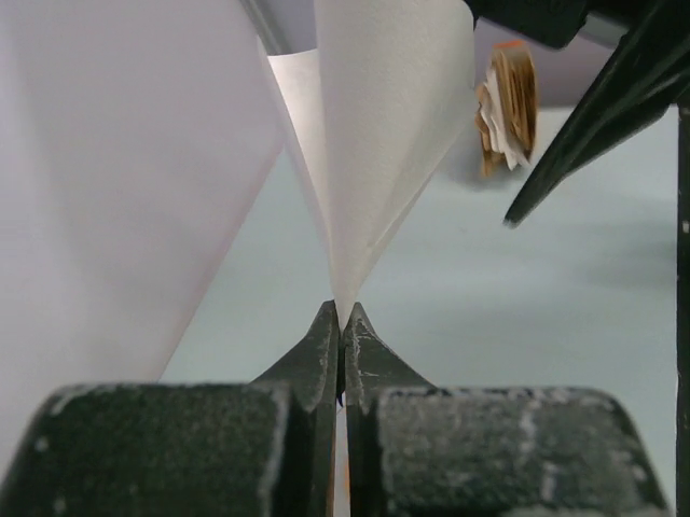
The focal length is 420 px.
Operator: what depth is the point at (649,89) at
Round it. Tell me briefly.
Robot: From the lens, the point at (649,89) is about 6 in away.
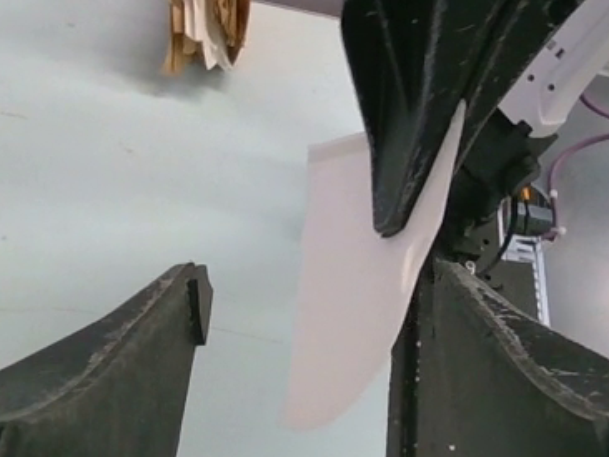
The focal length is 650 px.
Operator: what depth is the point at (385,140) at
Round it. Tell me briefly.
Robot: From the lens, the point at (385,140) is about 8 in away.
